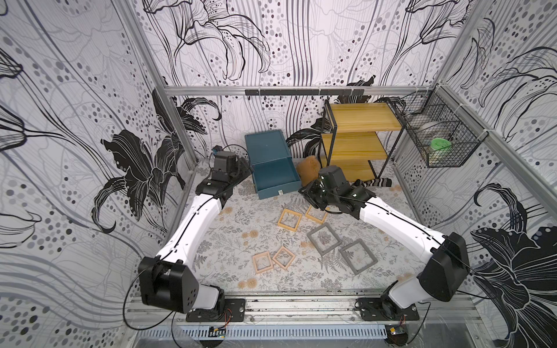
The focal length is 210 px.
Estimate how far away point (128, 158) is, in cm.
74.9
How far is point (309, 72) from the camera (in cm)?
90.3
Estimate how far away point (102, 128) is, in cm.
64.0
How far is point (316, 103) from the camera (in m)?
1.01
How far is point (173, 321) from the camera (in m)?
0.73
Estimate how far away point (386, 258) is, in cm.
87.0
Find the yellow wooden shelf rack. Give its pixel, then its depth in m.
(383, 118), 0.992 m
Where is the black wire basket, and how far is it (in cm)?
(446, 134), 90.6 cm
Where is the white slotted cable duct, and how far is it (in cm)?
(180, 331), 71.8 cm
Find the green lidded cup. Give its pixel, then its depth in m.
(439, 148), 0.732 m
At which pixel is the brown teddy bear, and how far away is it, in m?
(311, 163), 1.037 m
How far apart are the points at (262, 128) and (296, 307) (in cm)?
82.9
